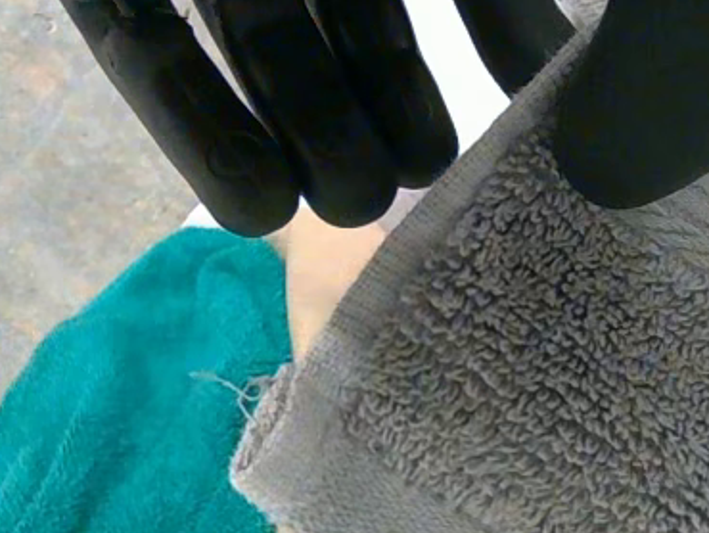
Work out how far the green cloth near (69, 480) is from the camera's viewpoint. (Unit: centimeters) 30.8 centimeters
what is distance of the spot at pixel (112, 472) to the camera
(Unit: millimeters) 319 millimeters
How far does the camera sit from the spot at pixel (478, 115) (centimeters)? 36.6 centimeters
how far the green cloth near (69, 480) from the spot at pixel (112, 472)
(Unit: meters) 0.017 meters
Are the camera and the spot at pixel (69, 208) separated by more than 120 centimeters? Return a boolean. false
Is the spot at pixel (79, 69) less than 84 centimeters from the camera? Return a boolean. true
